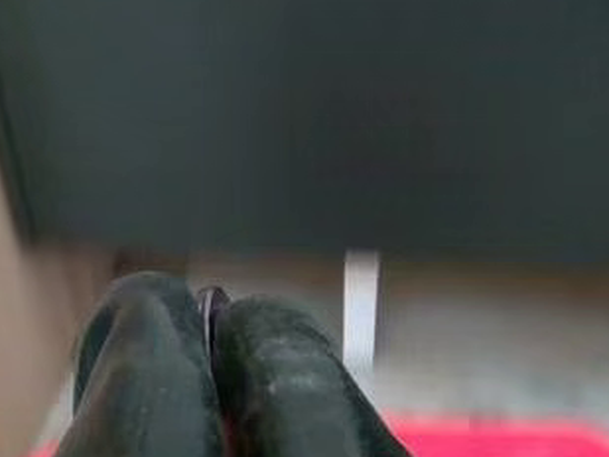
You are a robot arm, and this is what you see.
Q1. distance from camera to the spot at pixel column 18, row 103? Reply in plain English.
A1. It's 0.761m away.

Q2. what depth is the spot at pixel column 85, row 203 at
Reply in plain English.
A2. That's 0.815m.

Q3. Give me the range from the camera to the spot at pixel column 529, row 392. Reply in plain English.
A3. Roughly 0.962m from the viewpoint.

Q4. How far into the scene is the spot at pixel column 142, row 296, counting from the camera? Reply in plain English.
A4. Depth: 0.081m.

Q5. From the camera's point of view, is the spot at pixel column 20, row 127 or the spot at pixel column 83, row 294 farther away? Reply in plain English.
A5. My answer is the spot at pixel column 83, row 294.

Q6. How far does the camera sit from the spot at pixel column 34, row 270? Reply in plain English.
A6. About 0.875m.

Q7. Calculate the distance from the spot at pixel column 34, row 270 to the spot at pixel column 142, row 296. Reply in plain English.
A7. Roughly 0.847m.

